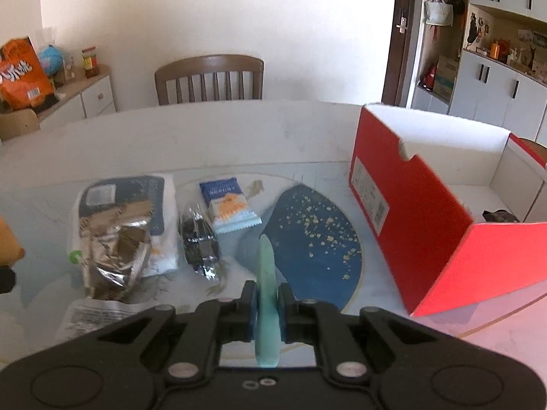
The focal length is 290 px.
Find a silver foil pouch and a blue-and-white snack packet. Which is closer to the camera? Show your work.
Silver foil pouch: at (118, 251), depth ~ 20.2 cm
Blue-and-white snack packet: at (227, 203), depth ~ 30.0 cm
Compare the depths: 20.2 < 30.0
Closer to the camera: silver foil pouch
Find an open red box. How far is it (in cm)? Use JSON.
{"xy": [428, 220], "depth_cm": 19.0}
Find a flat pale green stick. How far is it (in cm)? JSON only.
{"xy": [266, 285], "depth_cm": 13.6}
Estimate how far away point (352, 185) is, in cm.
34.7
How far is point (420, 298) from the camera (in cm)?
19.8
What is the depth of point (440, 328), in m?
0.203
